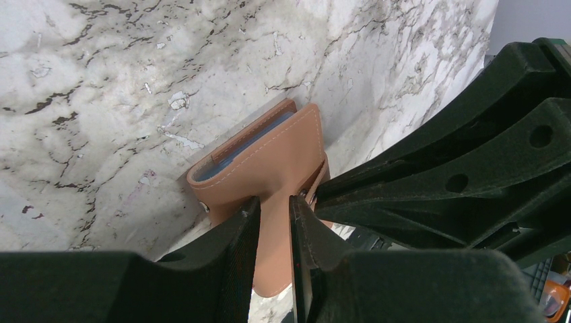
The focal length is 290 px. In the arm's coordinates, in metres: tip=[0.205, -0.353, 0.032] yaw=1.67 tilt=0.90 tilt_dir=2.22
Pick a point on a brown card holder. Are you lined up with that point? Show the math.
Brown card holder: at (278, 169)
Where the gripper would land if lowered vertically: (265, 197)
Offset right in the picture ≈ 0.009 m
Offset up in the picture ≈ 0.012 m
Picture right, in the arm's axes = (cos(yaw), sin(yaw)) = (cos(1.67), sin(1.67)) = (-0.099, 0.995)
Picture up, in the arm's axes = (-sin(yaw), cos(yaw)) = (-0.995, -0.099)
Move = offset right * picture right + offset up * picture up = 0.009 * (-0.099, 0.995) + 0.012 * (-0.995, -0.099) = (-0.013, 0.008) m
New position = tip + move = (0.205, -0.353) + (-0.013, 0.008) = (0.192, -0.345) m
Distance to move = sqrt((-0.013)^2 + 0.008^2) = 0.015 m
Lined up (within 0.02 m)? 0.015 < 0.02, so yes
